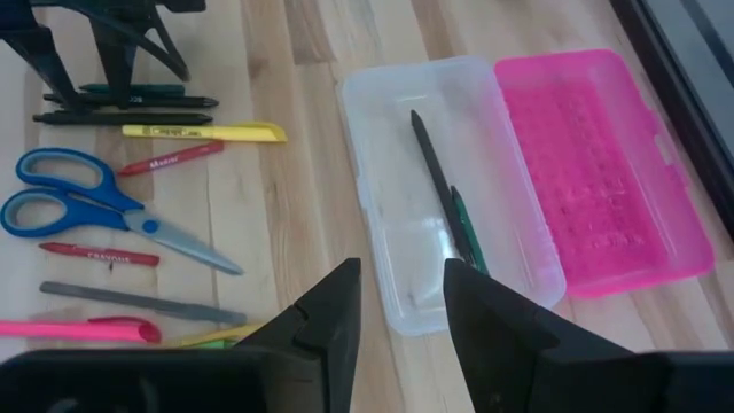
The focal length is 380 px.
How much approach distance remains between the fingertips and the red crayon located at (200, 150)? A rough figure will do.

approx. 22 centimeters

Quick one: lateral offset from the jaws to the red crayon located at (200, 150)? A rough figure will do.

left 15 centimeters

